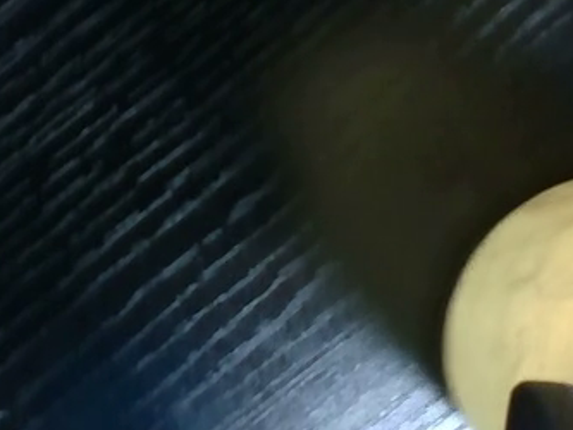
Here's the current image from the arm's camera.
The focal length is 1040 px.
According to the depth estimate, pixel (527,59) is 7.1 inches from the camera.
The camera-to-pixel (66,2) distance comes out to 6.3 inches.
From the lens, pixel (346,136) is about 6.9 inches away.
